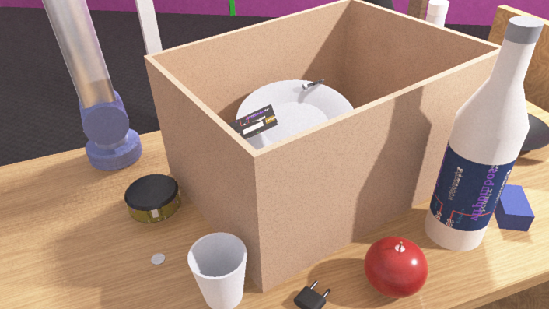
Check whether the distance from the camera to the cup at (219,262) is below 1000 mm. Yes.
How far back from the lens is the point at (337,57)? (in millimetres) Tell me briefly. About 819 mm.
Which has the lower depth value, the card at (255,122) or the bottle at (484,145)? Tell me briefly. The bottle, I think.
